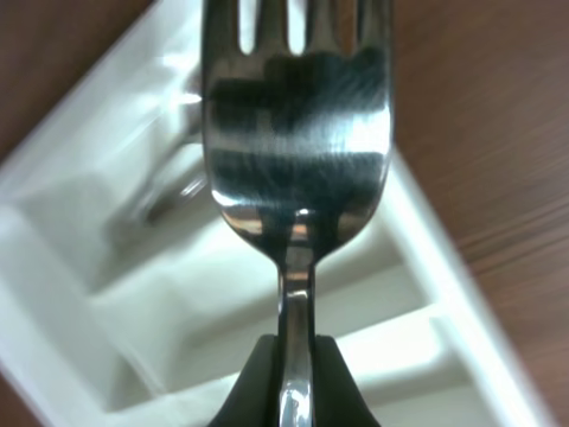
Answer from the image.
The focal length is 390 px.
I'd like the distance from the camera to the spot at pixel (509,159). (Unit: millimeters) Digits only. 218
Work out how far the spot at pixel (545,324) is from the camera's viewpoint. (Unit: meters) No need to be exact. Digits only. 0.24
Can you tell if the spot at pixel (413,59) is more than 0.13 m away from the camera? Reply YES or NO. YES.
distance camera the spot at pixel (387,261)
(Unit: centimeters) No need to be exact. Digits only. 26
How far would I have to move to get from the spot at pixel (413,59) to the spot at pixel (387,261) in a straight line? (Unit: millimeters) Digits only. 127
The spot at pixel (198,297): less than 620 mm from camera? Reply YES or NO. YES.
